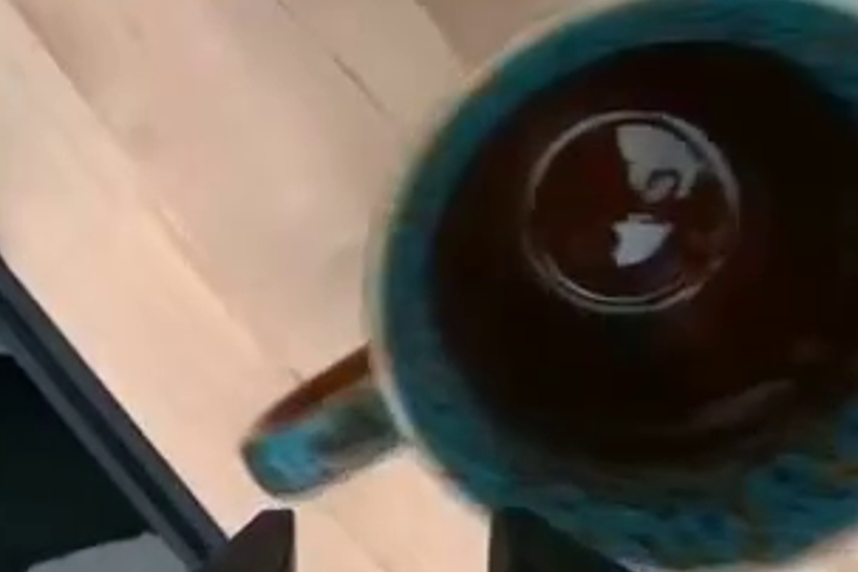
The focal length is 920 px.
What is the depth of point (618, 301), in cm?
24.6
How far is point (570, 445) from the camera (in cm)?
18.7
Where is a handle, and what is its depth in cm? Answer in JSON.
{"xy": [327, 431], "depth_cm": 17.6}
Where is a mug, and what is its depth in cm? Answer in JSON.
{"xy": [698, 276], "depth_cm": 23.9}
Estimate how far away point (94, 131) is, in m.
0.275
